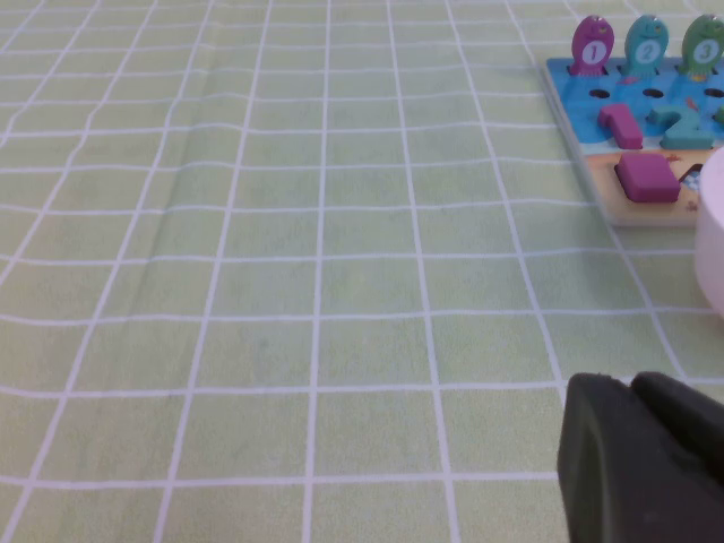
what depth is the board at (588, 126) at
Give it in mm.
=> Around 417 mm
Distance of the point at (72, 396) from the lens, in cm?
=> Around 26.8 cm
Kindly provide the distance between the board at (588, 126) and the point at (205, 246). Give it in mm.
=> Around 242 mm
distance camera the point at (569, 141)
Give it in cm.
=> Around 41.4 cm
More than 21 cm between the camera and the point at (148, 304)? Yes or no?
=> Yes
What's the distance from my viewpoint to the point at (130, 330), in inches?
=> Around 11.6 in
